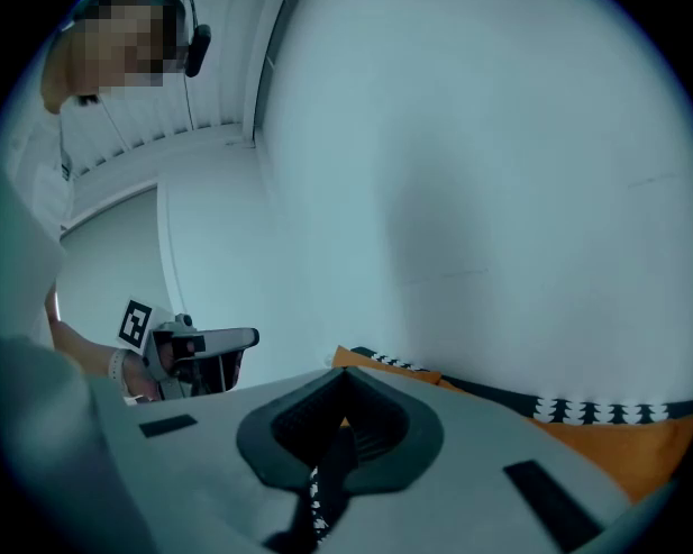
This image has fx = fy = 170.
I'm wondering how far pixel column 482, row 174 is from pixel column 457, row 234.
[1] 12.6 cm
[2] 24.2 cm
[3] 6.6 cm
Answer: 1
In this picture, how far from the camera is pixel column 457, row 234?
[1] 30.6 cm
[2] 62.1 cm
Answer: 1
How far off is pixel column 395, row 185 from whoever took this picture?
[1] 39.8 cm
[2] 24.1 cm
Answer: 1
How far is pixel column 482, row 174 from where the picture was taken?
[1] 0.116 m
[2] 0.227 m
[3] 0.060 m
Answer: 2
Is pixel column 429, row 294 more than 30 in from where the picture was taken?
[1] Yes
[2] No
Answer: 2
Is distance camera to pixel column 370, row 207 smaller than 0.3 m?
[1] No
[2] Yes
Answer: 1
